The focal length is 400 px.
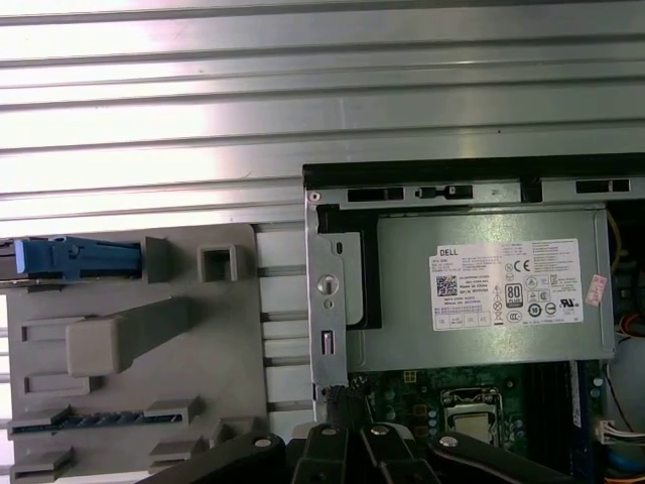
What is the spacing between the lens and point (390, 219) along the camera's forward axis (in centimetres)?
19.8

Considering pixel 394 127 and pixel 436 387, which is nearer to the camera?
pixel 436 387

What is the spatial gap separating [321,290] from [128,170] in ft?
0.84

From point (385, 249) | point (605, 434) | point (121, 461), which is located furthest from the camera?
point (121, 461)

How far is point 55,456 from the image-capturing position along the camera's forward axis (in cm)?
32.6

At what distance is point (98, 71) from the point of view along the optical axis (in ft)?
1.16

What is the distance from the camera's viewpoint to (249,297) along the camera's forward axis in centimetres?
34.8

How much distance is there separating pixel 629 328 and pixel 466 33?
28.9 cm

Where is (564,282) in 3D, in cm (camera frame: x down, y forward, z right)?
(1.8, 19.9, 12.2)

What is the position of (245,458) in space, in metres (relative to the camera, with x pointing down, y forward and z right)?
(0.051, 0.094, -0.018)

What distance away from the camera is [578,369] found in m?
0.31

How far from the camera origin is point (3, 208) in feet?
1.15

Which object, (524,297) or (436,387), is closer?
(524,297)

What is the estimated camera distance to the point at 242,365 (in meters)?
0.35

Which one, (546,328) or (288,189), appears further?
(288,189)

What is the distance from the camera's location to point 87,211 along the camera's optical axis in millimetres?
351

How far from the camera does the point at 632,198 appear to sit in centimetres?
19.3

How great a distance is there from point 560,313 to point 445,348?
0.06 m

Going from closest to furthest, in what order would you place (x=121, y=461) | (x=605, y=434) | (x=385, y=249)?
(x=385, y=249), (x=605, y=434), (x=121, y=461)

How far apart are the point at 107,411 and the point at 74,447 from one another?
0.132ft

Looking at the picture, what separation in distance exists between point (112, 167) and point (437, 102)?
29.8 centimetres

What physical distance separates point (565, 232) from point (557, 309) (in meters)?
0.04

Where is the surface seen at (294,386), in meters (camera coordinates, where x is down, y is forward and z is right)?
(0.123, 0.350, -0.024)
